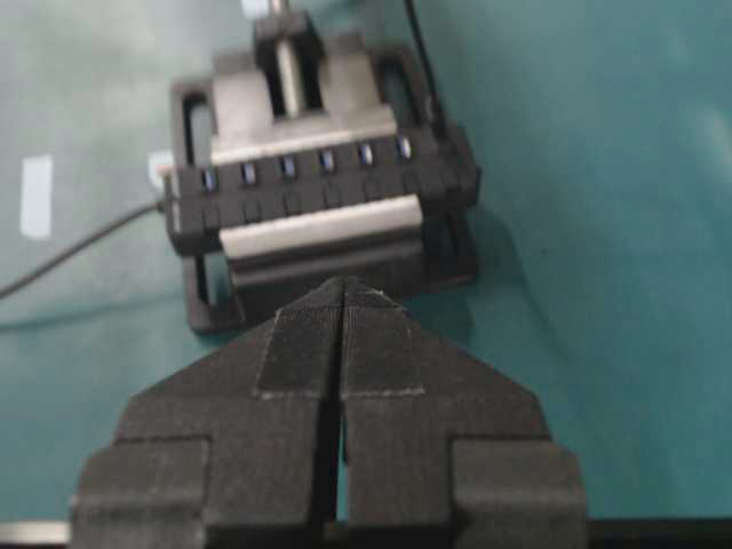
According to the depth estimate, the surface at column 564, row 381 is 0.380 meters from the camera.
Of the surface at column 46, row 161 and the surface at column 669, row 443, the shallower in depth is the surface at column 669, row 443.
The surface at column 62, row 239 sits 0.440 meters from the camera.
